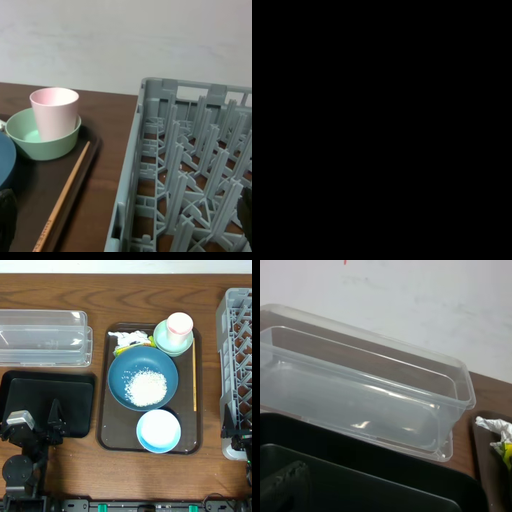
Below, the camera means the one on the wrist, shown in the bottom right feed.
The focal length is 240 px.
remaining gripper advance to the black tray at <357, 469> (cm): 13.5
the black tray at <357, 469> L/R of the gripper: left
